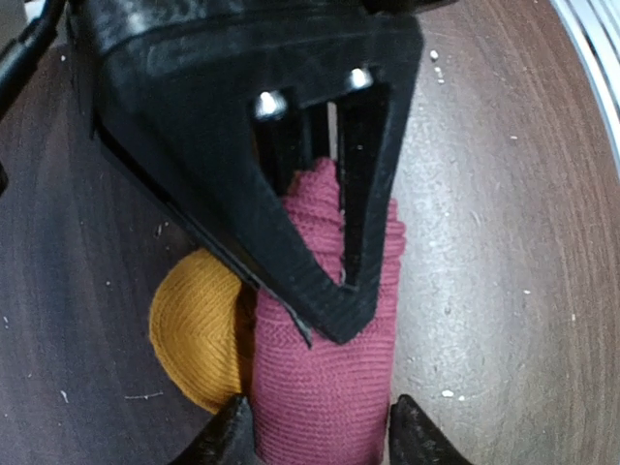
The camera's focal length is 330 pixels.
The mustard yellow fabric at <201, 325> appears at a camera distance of 8.8 centimetres.
